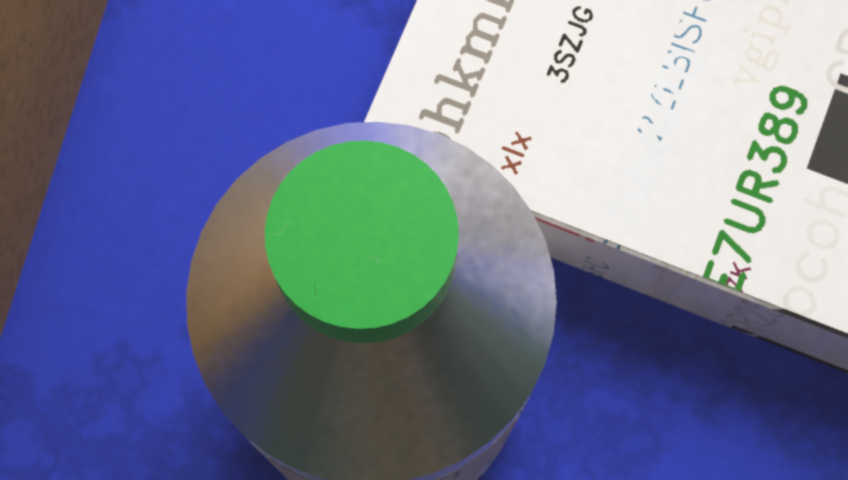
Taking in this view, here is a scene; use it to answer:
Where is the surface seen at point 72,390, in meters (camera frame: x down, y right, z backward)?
(0.039, -0.092, -0.382)

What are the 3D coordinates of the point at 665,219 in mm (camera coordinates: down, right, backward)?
(-5, 59, -359)

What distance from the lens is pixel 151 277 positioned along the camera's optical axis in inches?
15.32

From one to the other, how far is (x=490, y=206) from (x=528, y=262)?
13mm

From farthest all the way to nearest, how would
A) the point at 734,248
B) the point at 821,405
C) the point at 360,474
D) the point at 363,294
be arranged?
the point at 821,405 → the point at 734,248 → the point at 360,474 → the point at 363,294

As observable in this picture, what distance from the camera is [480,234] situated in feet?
0.84

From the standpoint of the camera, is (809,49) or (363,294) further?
(809,49)

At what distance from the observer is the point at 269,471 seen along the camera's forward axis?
14.84 inches

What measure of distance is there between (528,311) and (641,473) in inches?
5.01

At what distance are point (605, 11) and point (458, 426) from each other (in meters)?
0.15

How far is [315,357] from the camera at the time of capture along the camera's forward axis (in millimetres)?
246

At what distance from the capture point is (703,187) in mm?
361

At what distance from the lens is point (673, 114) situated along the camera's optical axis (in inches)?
14.41

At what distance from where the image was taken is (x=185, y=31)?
15.98 inches

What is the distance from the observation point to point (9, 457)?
378 millimetres

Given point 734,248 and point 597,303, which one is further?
point 597,303

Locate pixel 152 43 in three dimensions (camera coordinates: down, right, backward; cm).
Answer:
(-5.4, -7.5, -40.5)

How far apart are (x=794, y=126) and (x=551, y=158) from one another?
61 mm

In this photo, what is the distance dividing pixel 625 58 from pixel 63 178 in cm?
15.3

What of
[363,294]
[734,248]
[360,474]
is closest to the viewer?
[363,294]

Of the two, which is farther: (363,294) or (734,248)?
(734,248)

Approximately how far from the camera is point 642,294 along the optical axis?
0.39 metres
